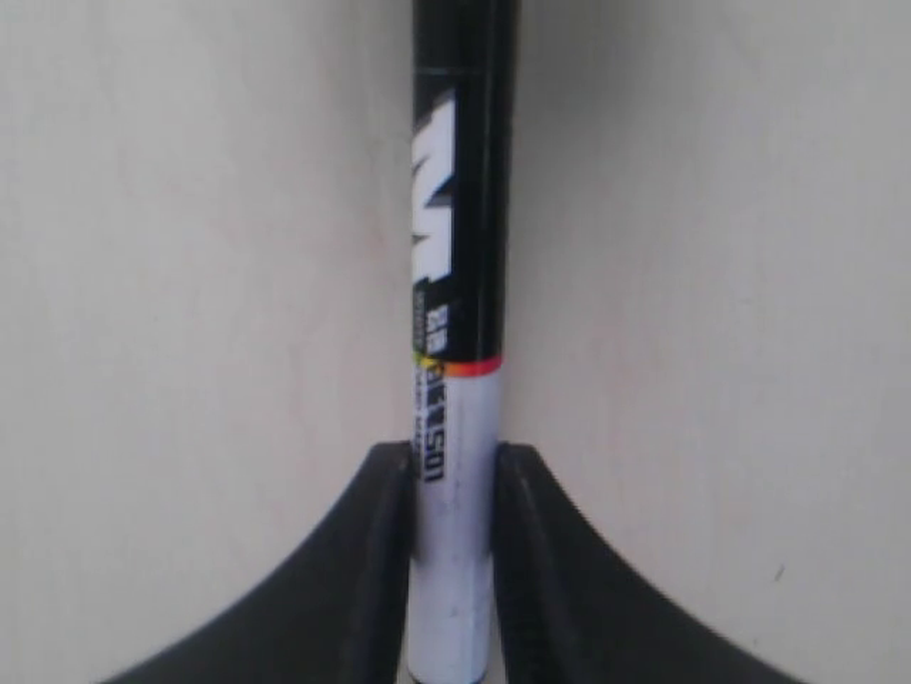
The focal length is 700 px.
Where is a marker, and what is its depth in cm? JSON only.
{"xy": [463, 36], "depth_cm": 8.7}
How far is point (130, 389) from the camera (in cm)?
13.2
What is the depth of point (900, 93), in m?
0.121
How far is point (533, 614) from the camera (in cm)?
7.7
